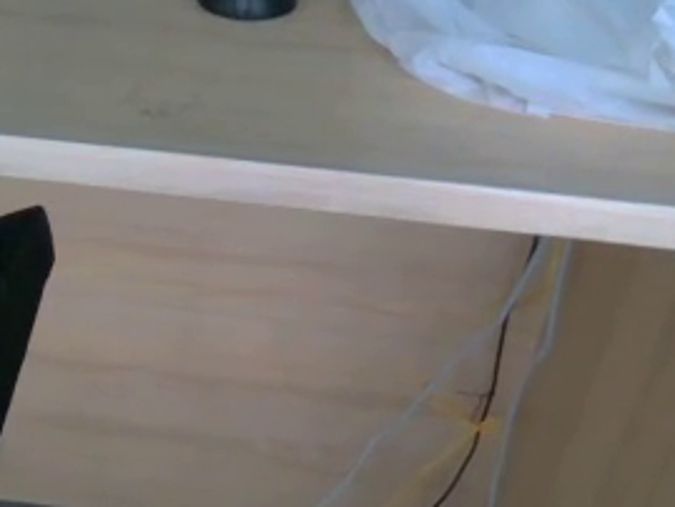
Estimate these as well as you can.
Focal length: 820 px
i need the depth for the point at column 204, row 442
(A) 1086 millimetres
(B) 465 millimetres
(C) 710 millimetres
A
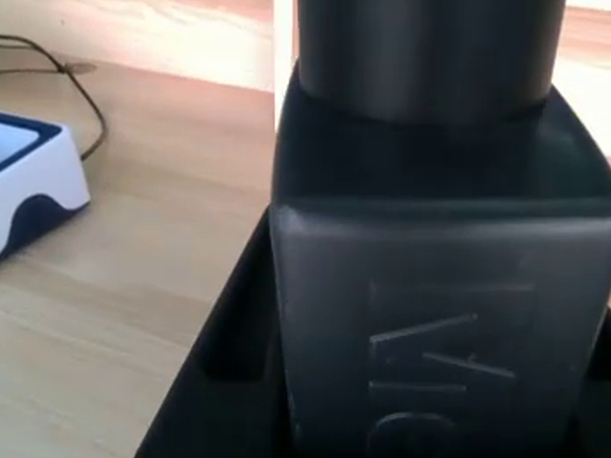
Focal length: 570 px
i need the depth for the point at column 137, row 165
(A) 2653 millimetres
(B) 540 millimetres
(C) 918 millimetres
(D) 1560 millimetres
B
